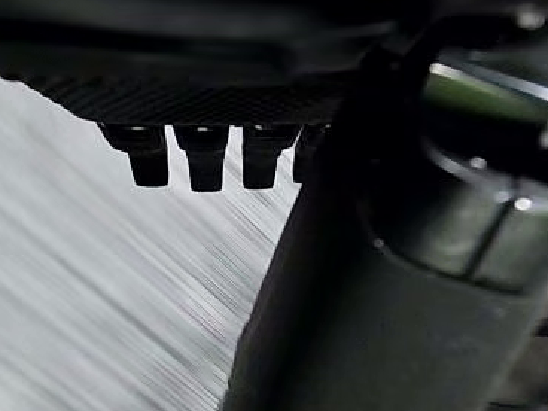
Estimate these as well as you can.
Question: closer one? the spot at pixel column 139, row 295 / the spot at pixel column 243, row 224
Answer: The closer one is the spot at pixel column 139, row 295.

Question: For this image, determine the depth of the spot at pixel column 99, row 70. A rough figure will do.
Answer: Its depth is about 62 mm.

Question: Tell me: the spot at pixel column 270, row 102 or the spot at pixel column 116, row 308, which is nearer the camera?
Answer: The spot at pixel column 270, row 102 is closest.

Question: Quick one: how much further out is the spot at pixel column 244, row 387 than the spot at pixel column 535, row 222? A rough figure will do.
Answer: 22 mm.

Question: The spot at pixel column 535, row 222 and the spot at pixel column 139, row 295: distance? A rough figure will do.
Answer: They're about 622 mm apart.

